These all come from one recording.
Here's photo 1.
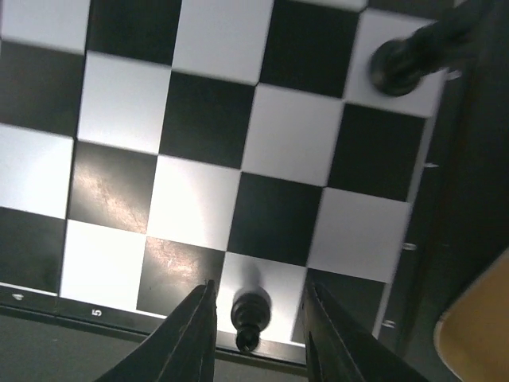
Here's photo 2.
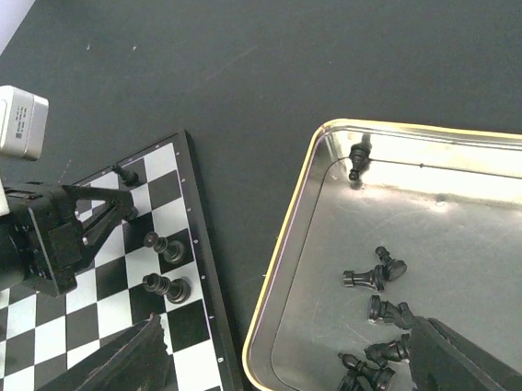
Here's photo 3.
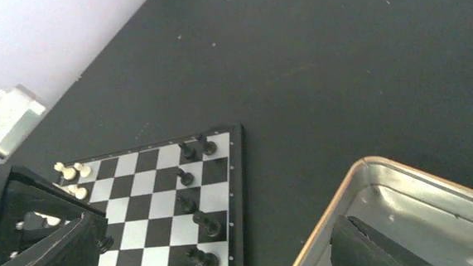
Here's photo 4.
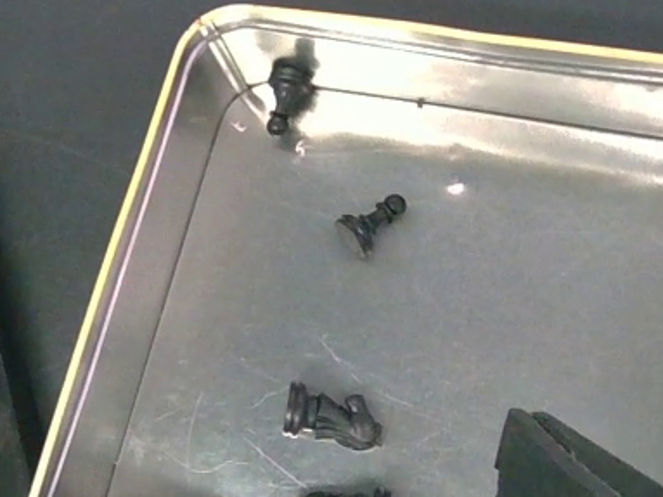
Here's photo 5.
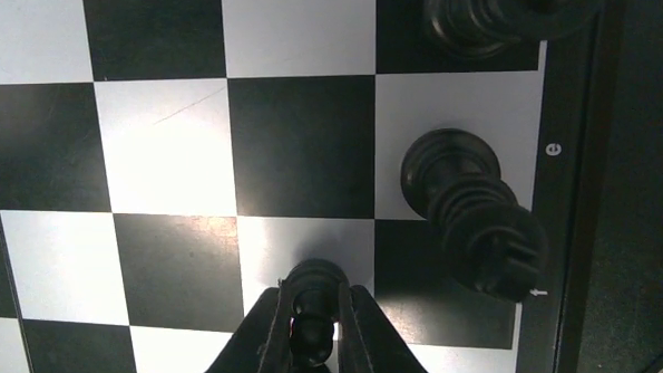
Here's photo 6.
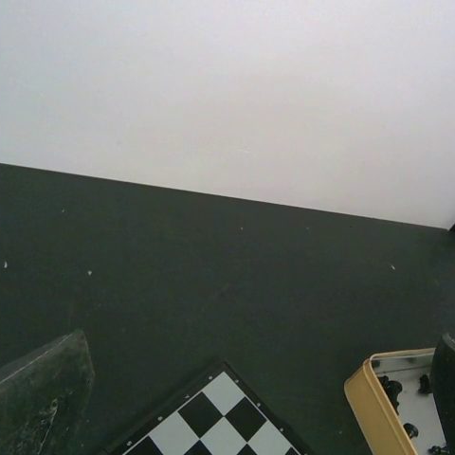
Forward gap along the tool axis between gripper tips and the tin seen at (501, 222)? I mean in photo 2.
Roughly 14.8 centimeters
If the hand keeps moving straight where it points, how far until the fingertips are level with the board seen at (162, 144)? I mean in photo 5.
Roughly 1.9 centimeters
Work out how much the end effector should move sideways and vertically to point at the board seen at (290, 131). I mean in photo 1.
1.1 centimeters right; 4.2 centimeters up
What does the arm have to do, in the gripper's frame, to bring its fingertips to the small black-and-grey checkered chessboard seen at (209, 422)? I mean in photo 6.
4.9 centimeters left; 23.5 centimeters down; 15.8 centimeters forward
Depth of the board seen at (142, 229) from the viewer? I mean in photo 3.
Roughly 35.7 centimeters
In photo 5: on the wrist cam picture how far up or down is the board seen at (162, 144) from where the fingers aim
3.1 centimeters up
